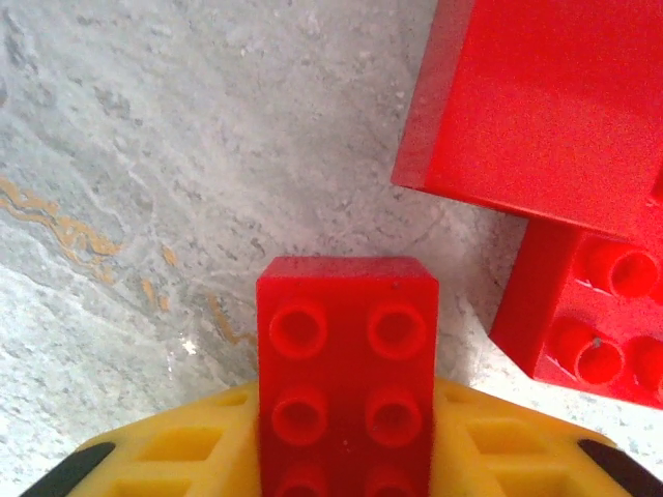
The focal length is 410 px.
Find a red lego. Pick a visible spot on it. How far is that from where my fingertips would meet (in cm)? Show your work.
Where the fingertips would meet: at (342, 402), depth ~ 9.3 cm
Red lego: at (348, 325), depth ~ 7.0 cm
Forward = object depth - fingertip depth = 7.0 - 9.3 = -2.3 cm
Right of the fingertips ~ 0.1 cm
Down from the fingertips ~ -2.2 cm
Distance = sqrt(forward**2 + right**2 + down**2) = sqrt((-2.3)**2 + 0.1**2 + (-2.2)**2) = 3.2 cm
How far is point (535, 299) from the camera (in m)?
0.080
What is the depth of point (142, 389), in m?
0.093
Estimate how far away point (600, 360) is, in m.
0.075
